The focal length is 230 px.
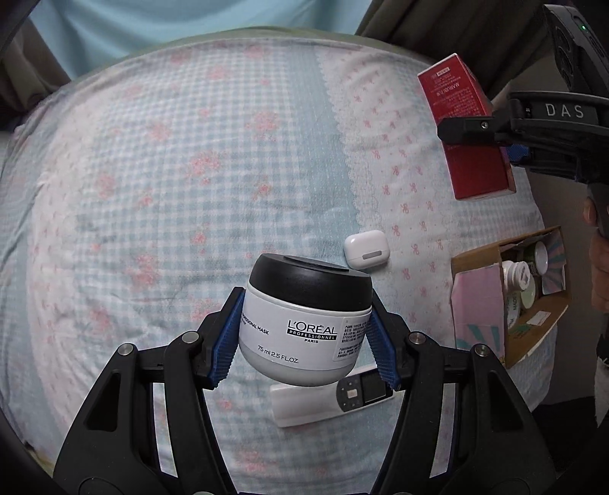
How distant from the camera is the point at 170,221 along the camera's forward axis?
26.0 cm

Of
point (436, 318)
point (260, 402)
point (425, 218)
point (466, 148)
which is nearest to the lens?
point (466, 148)

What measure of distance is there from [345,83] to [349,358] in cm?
44.2

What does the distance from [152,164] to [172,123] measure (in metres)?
0.077

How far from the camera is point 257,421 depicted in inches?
8.35

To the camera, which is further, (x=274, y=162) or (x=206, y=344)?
(x=274, y=162)

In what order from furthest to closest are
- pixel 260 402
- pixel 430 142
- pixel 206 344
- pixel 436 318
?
pixel 430 142, pixel 436 318, pixel 260 402, pixel 206 344

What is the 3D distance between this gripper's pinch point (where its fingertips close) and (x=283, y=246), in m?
0.152

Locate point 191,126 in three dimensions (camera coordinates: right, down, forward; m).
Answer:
(-0.171, -0.162, 0.298)

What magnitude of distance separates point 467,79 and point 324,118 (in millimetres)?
257

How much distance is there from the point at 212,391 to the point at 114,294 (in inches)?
6.90

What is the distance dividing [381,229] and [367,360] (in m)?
0.173

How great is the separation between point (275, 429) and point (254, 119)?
424mm

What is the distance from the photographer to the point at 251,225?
0.278 m

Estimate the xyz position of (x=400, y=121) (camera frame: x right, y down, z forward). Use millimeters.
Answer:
(171, -203, 364)

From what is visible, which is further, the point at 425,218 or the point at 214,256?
the point at 425,218

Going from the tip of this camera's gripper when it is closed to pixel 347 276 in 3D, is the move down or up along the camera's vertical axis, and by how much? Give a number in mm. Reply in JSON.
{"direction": "up", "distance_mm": 20}

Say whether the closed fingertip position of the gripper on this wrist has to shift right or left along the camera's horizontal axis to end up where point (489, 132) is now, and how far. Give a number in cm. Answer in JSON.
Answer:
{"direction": "right", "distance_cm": 10.6}

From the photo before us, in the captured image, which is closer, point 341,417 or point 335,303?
point 335,303

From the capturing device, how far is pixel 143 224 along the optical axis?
25.2 centimetres

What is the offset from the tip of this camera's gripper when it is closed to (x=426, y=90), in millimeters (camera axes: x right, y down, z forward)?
(92, -143, 6)

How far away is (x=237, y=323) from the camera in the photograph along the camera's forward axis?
0.092 meters

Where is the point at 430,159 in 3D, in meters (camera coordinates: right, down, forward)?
(0.218, -0.130, 0.352)

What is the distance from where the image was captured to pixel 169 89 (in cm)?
30.9

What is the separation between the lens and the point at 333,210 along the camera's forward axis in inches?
11.91

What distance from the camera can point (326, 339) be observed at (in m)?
0.072

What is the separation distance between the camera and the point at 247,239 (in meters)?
0.273
